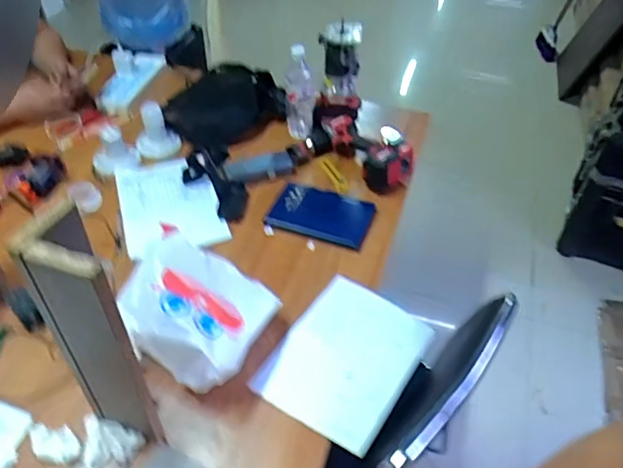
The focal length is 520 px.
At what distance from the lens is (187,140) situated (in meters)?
1.266

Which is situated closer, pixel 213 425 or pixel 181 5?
pixel 213 425

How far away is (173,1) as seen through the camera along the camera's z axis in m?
1.524

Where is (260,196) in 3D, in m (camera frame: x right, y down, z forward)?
(-0.110, -0.080, 1.126)

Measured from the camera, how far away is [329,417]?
2.669ft

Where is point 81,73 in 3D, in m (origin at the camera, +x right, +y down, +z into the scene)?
(-0.661, -0.459, 1.508)

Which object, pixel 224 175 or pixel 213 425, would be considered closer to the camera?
pixel 213 425

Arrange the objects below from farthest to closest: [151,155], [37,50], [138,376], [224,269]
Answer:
[37,50]
[151,155]
[224,269]
[138,376]

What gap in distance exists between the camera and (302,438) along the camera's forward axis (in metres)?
0.794

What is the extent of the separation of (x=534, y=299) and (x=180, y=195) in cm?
128.3

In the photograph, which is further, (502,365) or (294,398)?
(502,365)

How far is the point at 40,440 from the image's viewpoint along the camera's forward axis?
752mm

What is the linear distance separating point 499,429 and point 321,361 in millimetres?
937

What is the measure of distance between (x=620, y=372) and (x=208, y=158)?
1359 mm

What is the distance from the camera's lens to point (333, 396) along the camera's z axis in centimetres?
84.0

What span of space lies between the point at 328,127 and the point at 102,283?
83.1 centimetres

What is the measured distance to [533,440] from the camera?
5.028 ft

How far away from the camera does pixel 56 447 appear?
74.6cm

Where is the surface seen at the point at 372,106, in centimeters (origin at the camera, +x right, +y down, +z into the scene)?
(15.6, -32.8, 136.8)

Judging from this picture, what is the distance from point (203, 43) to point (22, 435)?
4.140 feet

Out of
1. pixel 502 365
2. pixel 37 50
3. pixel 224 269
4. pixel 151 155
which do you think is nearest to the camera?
pixel 224 269

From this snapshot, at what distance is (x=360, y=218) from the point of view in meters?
1.094

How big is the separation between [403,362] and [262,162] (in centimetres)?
53.8
